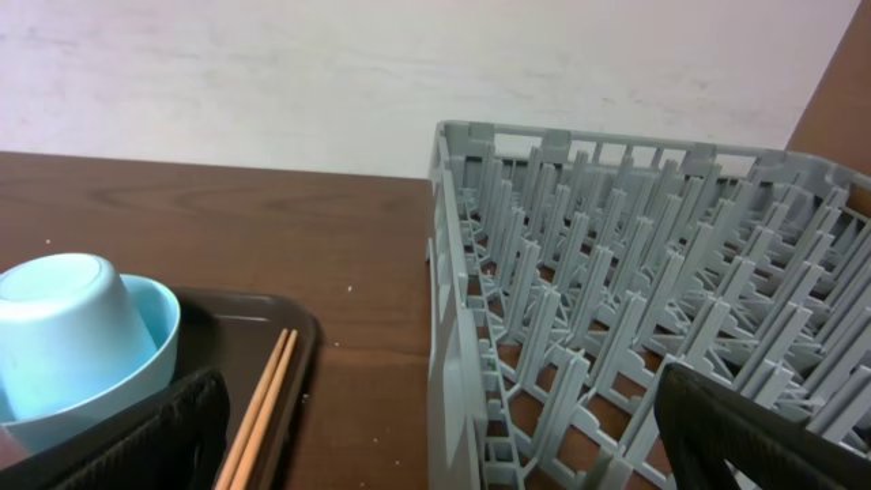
left or right from the jaws to the small light-blue bowl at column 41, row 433: Left.
the wooden chopstick at column 252, row 410 from gripper fingertips: 8.4 inches.
the brown serving tray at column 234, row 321 side-to-side offset from the fingertips: 6.1 inches to the left.
Image up/down needed from the gripper axis for the small light-blue bowl: Down.
fingertip approach distance the brown serving tray: 8.4 inches.
